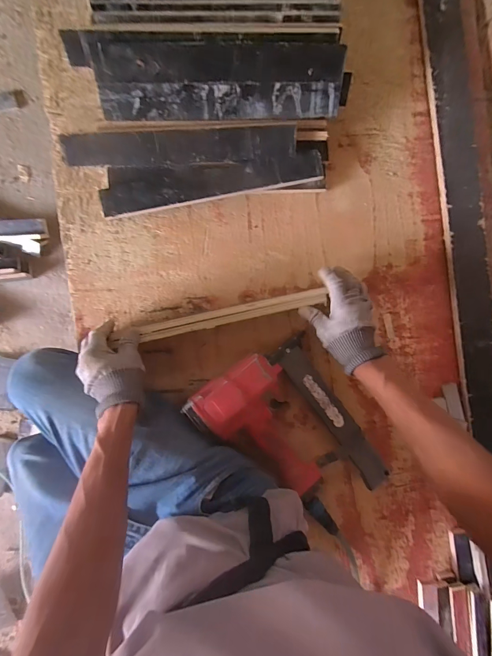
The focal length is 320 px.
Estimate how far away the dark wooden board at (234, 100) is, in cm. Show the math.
Edge pixels: (101, 103), (339, 100)
Real size ≈ 37.5 cm
Size in the image = √((339 - 101)² + (103 - 100)²) = 238 px
Distance from the camera = focal length × real size / size in the image = 320 × 37.5 / 238 = 50.4 cm
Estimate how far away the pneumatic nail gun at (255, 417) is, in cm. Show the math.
Edge pixels: (240, 360), (377, 487)
Real size ≈ 31.6 cm
Size in the image = √((377 - 240)² + (487 - 360)²) = 187 px
Distance from the camera = focal length × real size / size in the image = 320 × 31.6 / 187 = 54.1 cm
